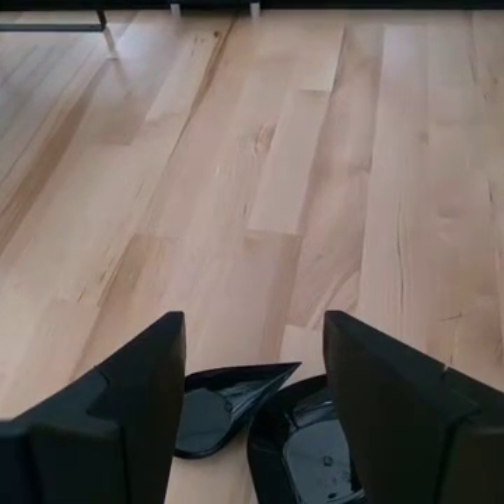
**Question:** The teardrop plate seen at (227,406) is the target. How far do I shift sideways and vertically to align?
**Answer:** Shift it 0.004 meters left and 0.129 meters down.

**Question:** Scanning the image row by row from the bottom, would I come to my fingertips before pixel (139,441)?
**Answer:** No.

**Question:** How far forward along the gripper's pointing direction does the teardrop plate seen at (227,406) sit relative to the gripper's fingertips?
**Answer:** I'd say 0.137 meters.

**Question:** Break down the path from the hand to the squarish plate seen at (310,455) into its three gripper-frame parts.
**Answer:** Move 0.040 meters right, 0.130 meters down and 0.097 meters forward.

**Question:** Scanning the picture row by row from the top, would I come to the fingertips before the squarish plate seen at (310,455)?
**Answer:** Yes.

